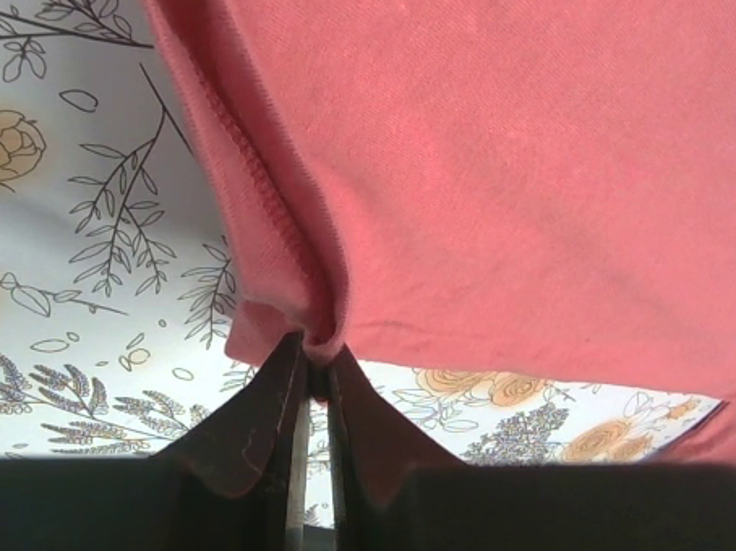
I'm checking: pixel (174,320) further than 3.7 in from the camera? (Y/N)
Y

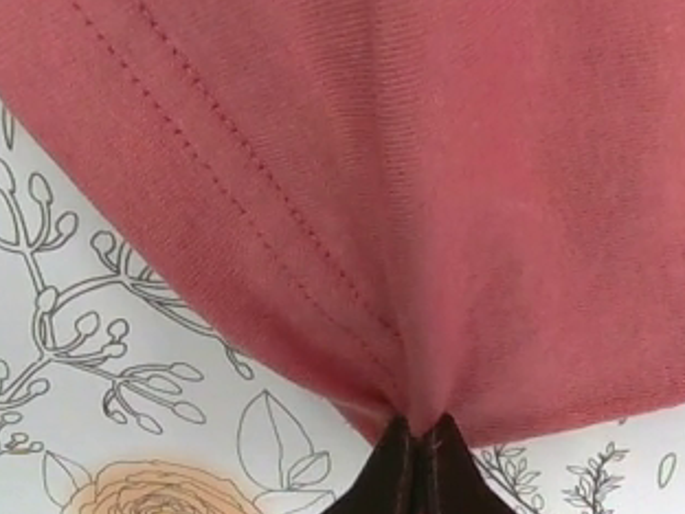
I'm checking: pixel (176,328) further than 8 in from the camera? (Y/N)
N

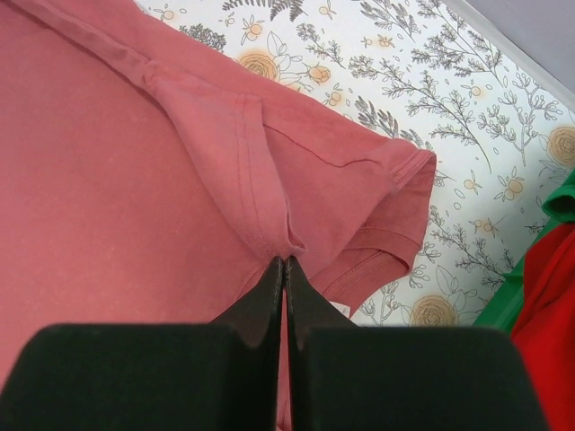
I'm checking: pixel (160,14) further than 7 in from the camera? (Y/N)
Y

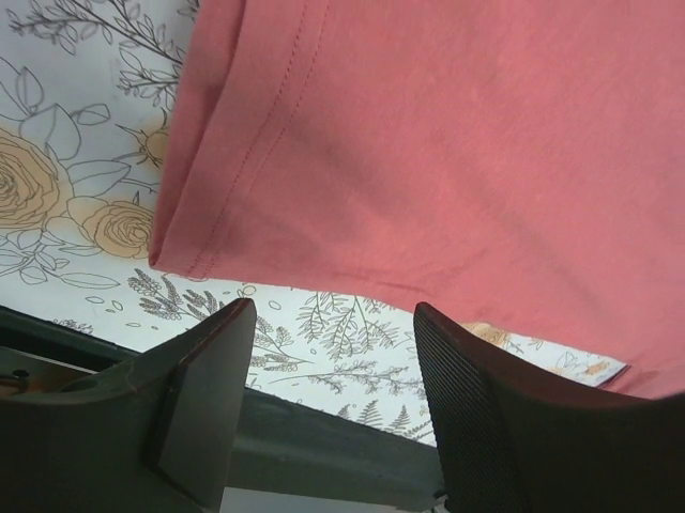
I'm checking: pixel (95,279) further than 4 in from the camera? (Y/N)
Y

